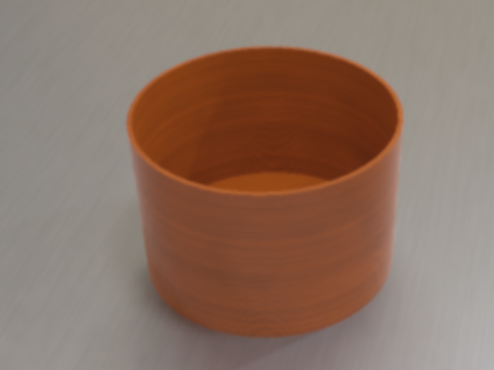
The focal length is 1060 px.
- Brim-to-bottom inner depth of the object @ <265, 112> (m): 0.083
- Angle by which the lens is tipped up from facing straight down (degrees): 54
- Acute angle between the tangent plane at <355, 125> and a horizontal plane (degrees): 89
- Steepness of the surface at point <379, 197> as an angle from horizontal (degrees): 89
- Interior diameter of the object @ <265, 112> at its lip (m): 0.133
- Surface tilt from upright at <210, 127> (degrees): 1
